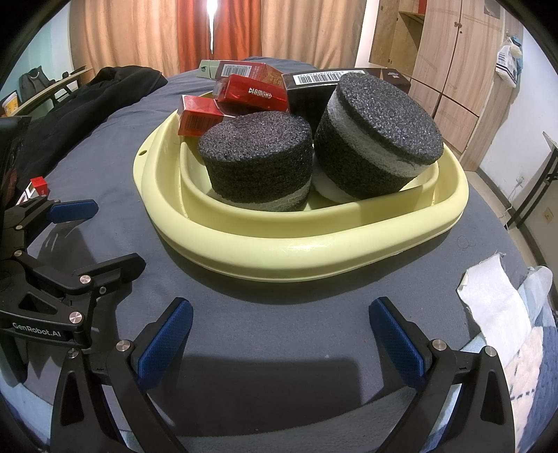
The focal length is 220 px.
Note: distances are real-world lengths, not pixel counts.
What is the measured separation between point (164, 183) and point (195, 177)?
0.026 meters

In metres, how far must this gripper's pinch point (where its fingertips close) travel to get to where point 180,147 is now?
0.137

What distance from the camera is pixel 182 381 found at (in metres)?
0.085

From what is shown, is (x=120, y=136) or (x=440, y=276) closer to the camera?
(x=440, y=276)

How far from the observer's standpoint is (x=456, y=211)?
3.99 inches

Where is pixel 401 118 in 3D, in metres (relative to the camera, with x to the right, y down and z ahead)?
(0.059, -0.058, 0.083)

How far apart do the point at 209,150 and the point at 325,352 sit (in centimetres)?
12.4

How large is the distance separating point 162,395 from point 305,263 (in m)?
0.103

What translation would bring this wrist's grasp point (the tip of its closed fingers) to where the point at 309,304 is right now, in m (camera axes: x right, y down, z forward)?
(0.014, -0.001, -0.018)

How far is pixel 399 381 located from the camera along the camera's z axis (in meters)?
0.082

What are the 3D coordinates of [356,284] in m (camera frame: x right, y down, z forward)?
(0.043, 0.027, 0.117)

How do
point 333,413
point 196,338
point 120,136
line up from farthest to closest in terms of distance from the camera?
point 120,136
point 196,338
point 333,413

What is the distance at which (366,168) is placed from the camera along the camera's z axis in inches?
3.83

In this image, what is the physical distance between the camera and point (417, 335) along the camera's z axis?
0.069 meters

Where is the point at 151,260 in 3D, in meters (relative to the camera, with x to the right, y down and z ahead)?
(-0.088, 0.016, 0.128)

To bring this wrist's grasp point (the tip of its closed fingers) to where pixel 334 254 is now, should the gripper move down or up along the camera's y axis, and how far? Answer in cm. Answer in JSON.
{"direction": "up", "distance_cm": 2.9}

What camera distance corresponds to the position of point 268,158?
0.100m

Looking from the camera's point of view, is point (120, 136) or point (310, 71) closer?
point (310, 71)

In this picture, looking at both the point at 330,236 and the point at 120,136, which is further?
the point at 120,136

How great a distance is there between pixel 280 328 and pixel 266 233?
49 millimetres

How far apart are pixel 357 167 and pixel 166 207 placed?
0.100 metres

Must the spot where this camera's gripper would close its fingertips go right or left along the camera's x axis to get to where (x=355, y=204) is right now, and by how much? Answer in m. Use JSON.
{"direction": "right", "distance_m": 0.037}

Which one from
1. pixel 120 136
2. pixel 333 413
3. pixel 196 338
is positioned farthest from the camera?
pixel 120 136

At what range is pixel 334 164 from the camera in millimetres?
109

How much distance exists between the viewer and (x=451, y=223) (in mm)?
103

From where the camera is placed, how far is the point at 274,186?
115 millimetres

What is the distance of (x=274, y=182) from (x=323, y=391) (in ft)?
0.359
